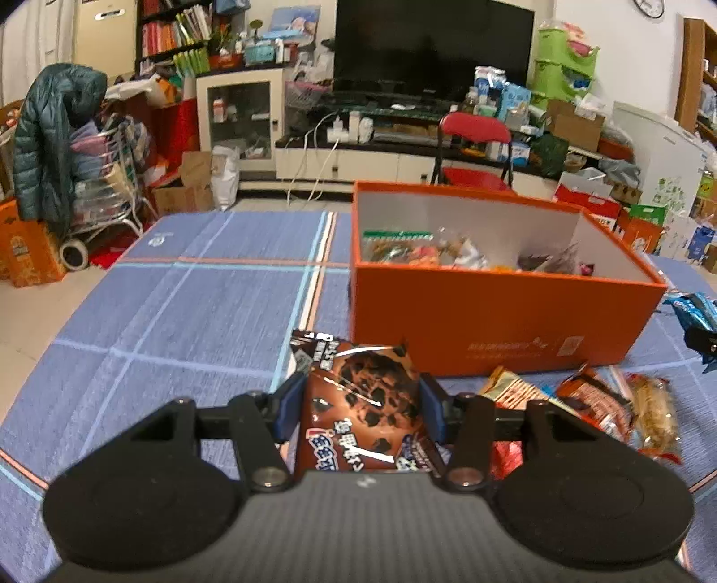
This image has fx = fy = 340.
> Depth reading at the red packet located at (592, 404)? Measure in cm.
Roughly 21.2cm
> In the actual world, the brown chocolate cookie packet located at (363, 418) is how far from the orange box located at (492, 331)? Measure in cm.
Roughly 14.3cm
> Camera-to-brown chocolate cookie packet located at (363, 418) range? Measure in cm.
Roughly 12.5cm
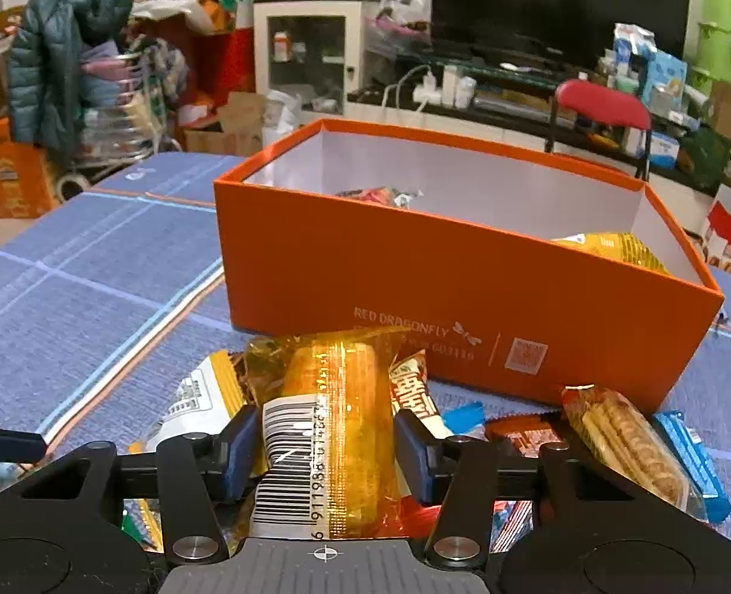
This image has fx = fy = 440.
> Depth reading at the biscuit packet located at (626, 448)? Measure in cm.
Roughly 17.3cm
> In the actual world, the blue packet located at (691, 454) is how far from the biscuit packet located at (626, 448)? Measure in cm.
Roughly 6.9cm
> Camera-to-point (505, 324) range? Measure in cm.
Roughly 22.5cm
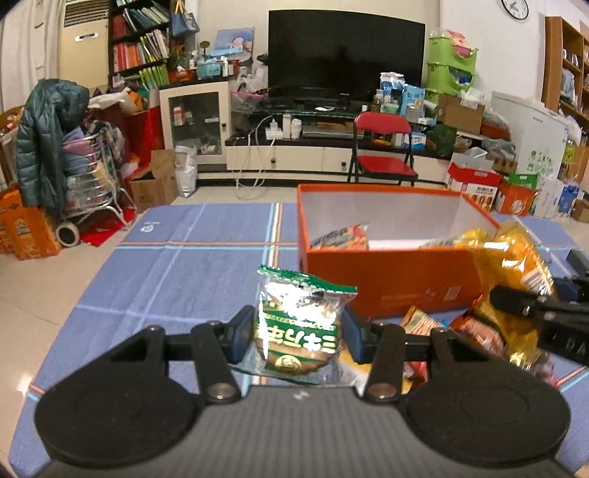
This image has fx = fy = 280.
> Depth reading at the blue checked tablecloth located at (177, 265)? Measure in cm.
Roughly 39.4cm
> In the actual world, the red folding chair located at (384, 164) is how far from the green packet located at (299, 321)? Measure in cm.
Roughly 130.4cm
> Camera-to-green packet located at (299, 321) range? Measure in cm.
Roughly 11.9cm
